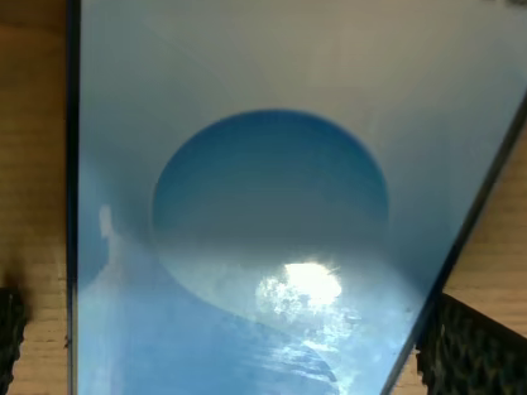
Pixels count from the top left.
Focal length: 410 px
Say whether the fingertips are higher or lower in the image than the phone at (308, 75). lower
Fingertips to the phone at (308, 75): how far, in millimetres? 59 mm
